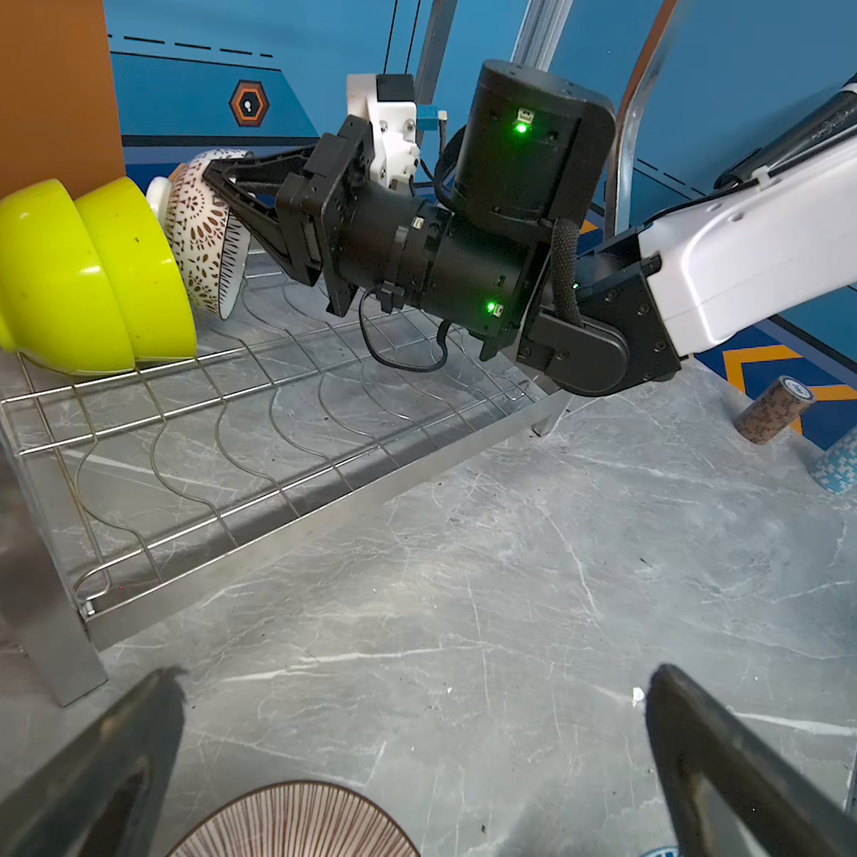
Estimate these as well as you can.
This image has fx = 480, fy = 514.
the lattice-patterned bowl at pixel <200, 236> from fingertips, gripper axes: 5.2 inches left / 1.9 inches up / 9.7 inches forward
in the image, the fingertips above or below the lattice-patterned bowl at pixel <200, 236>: below
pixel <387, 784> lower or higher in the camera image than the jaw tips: lower
